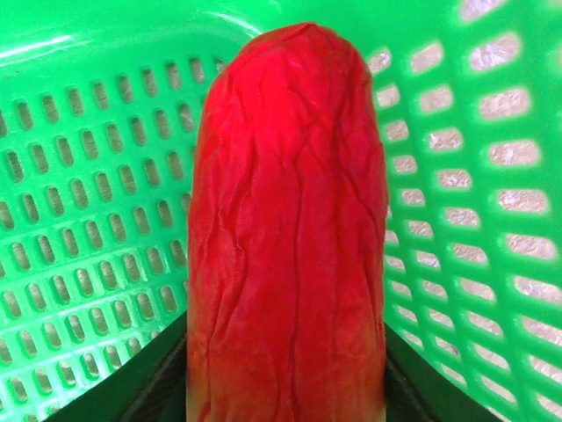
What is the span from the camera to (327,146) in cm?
7.8

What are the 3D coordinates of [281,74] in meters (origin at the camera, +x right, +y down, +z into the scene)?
(0.001, -0.030, 0.078)

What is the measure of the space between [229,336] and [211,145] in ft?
0.139

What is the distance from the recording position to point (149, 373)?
67mm

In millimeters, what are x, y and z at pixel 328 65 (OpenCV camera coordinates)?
(12, -33, 79)

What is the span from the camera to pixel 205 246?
0.255 ft

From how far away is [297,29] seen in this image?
82 millimetres

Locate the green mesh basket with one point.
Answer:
(88, 219)

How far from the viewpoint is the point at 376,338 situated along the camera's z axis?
0.077m

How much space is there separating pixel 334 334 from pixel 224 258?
28 millimetres

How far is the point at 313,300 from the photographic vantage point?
0.073m

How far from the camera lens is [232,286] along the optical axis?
74 mm

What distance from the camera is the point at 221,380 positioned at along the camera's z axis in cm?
7.2

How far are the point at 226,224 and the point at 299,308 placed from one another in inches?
0.93

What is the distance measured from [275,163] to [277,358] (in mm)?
41
